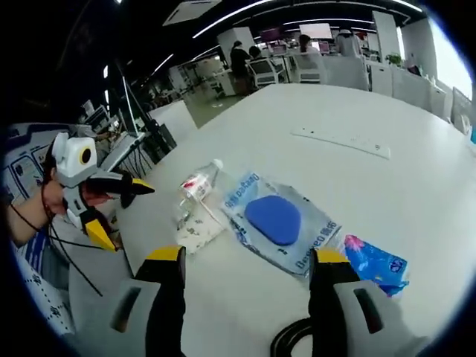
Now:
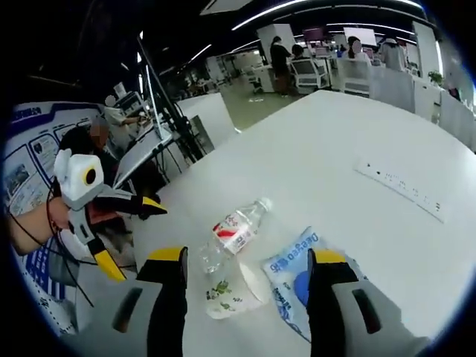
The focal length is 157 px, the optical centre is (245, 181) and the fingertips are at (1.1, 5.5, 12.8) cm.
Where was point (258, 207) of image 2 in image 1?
[213, 166]
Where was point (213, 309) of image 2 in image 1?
[182, 237]
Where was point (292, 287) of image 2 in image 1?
[244, 216]
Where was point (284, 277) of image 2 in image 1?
[237, 209]
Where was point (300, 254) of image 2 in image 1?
[247, 191]
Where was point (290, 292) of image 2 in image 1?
[243, 220]
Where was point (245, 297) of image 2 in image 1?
[205, 221]
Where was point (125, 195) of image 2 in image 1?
[116, 176]
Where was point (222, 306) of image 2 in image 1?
[188, 232]
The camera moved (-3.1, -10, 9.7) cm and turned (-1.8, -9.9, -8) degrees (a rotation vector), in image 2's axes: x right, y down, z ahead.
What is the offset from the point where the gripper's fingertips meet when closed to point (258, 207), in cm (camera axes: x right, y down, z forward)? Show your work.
In image 1: (213, 166)
Lens distortion: small
With the camera's turn undone = (213, 166) rotated by (1.8, 9.9, 8) degrees = (243, 159)
Parallax in y = 159 - 207 = -48 px
Pixels from centre = 159 - 181 = -22 px
Depth = (focal length · move down - pixels from centre · move ahead) / parallax = (157 · (-10) - (-22) · 9.7) / (-48) = (-1570 - (-213.4)) / (-48) = -1356.6 / (-48) = 28.3 cm
Right of the camera ≈ 2.5 cm
Down from the camera ≈ 4.8 cm
Offset = (right, down, depth) - fingertips = (2.5, 4.8, 28.3) - (1.1, 5.5, 12.8) = (1.4, -0.7, 15.5) cm
Would closing now pinch that exact spot? no
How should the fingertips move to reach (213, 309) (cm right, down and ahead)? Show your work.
In image 1: (182, 237)
Lens distortion: too large to triangulate
Estimated depth ≈ 15.7 cm
Right of the camera ≈ -4.3 cm
Down from the camera ≈ 17.4 cm
Offset = (right, down, depth) - fingertips = (-4.3, 17.4, 15.7) - (1.1, 5.5, 12.8) = (-5.4, 11.9, 2.9) cm
Would closing now pinch that exact spot? no
